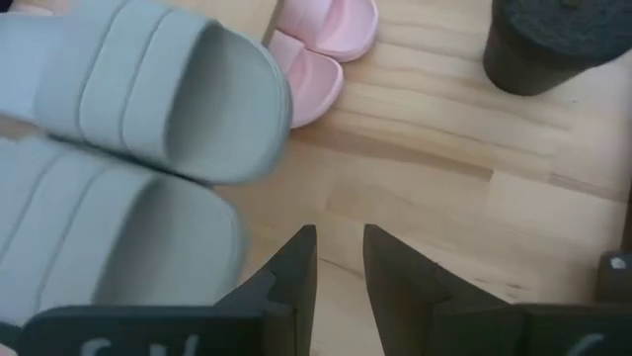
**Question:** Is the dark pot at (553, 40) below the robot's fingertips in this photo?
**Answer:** no

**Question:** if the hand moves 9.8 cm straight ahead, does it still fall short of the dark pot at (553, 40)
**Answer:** yes

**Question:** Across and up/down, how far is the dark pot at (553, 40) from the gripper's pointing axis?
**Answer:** 18 cm to the right, then 7 cm up

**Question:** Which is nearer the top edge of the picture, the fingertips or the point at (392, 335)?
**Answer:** the fingertips

